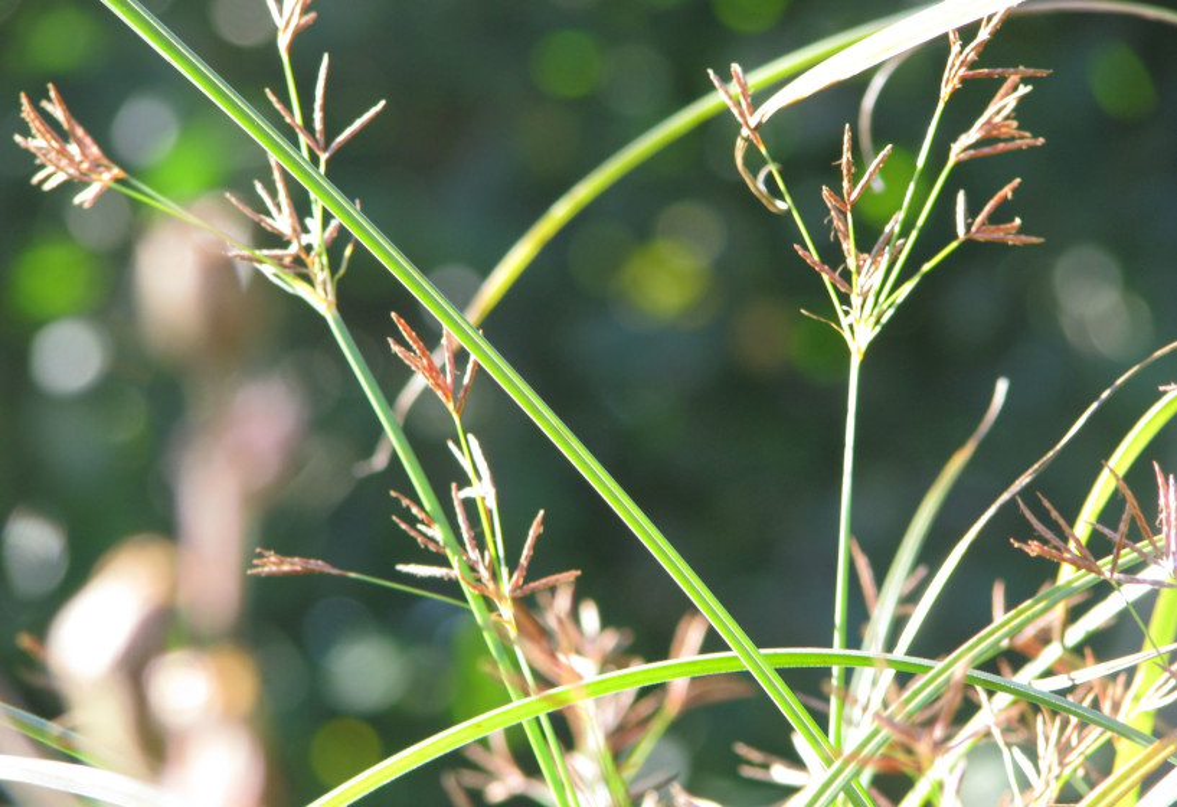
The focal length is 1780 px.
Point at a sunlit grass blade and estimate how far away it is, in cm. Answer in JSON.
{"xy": [916, 544], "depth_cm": 46.4}
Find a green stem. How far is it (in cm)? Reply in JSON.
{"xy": [844, 548], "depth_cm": 36.2}
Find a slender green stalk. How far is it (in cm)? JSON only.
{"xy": [483, 358], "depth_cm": 32.6}
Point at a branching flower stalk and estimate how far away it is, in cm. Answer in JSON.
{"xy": [889, 255], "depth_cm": 34.8}
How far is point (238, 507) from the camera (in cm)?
46.8
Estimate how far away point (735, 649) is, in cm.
33.6
